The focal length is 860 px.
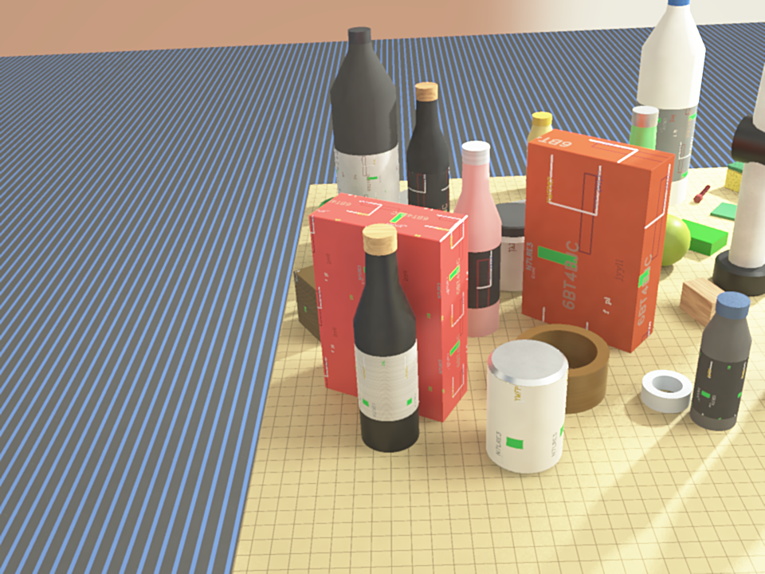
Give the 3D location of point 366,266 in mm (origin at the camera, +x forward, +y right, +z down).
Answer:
(784, -14, -18)

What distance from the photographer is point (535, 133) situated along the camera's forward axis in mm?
1349

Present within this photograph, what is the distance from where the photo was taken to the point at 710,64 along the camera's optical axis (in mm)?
4690

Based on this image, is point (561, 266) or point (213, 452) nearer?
point (561, 266)

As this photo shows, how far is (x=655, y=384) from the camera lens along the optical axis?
926 mm

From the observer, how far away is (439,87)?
456.1 cm

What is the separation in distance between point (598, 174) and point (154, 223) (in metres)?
2.535

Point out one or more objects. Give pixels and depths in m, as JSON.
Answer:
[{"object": "block", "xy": [699, 299], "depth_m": 1.033}, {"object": "can", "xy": [525, 406], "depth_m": 0.781}]

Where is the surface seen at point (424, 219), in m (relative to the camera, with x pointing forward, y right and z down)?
(0.837, 0.041, -0.065)

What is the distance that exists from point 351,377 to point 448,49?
15.100 feet

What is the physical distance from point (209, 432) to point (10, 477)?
18.24 inches

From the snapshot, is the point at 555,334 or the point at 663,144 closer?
the point at 555,334

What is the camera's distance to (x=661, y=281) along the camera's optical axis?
1134 mm

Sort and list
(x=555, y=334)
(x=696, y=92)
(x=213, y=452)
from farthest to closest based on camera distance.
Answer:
1. (x=213, y=452)
2. (x=696, y=92)
3. (x=555, y=334)

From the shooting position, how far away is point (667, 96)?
1.253 metres

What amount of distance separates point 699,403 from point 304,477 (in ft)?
1.311

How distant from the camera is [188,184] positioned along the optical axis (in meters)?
3.535

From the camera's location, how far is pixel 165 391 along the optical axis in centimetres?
228.0
